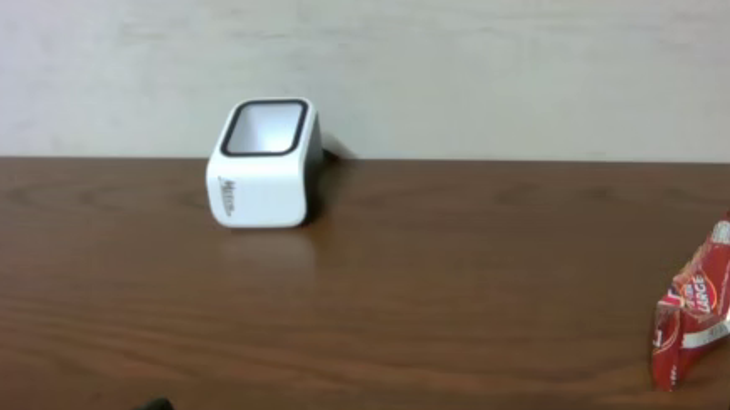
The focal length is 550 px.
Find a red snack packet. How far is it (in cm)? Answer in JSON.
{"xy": [697, 313], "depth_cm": 33.1}
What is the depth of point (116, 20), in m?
0.569
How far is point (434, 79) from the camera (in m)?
0.567
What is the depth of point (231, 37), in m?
0.566
